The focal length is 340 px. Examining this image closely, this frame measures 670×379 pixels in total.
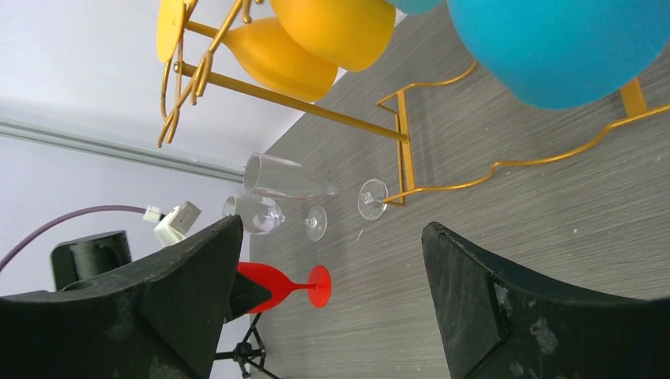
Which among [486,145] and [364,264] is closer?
[486,145]

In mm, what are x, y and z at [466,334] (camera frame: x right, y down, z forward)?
(38, 42, 100)

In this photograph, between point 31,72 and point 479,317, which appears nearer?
point 479,317

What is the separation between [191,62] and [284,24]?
1.423ft

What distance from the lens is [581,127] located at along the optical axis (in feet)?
1.093

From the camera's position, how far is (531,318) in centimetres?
6.7

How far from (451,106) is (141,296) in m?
0.459

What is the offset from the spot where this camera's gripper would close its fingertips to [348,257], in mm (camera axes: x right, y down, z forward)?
(23, 96, 429)

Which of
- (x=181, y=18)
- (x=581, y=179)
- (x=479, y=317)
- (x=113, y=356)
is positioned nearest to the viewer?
(x=113, y=356)

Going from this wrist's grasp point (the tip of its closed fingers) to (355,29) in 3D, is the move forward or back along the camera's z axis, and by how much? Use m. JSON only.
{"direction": "forward", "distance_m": 0.148}

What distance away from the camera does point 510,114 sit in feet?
1.292

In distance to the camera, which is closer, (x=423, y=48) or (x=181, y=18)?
(x=181, y=18)

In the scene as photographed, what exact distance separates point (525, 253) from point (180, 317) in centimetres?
35.5

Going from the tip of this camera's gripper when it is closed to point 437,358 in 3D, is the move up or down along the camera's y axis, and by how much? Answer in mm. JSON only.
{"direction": "down", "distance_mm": 187}

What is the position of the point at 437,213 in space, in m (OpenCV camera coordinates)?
(0.133, 0.030, 0.452)

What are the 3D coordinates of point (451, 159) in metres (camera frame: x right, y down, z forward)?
(0.151, -0.040, 0.449)

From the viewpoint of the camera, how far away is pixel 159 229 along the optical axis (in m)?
0.436

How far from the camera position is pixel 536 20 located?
0.470 ft

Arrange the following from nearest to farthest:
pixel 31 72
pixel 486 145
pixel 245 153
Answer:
pixel 486 145, pixel 31 72, pixel 245 153

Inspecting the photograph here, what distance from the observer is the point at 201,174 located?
98.0 cm

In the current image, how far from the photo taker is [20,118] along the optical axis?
2.420 feet

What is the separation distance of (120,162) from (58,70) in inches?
10.80

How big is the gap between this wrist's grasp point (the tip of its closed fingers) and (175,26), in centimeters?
24.1

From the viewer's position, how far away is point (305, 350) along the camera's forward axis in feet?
2.062

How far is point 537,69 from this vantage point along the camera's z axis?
16.1 cm

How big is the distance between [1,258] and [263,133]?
0.584m

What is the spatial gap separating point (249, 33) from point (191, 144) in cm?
63.4
